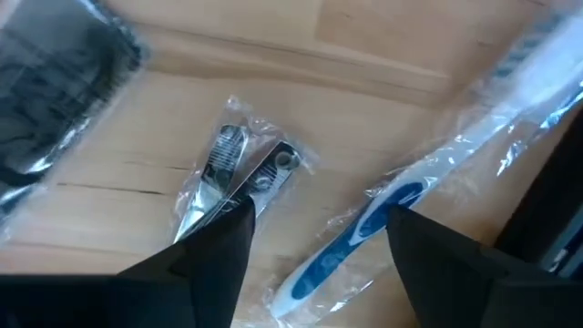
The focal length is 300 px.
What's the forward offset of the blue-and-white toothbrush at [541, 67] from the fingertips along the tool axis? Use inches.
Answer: About 0.3 in.
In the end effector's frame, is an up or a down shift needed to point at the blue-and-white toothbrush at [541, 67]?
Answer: It's up in the gripper's frame.
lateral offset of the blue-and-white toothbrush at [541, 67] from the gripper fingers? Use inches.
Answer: 2.9 in to the right, approximately.
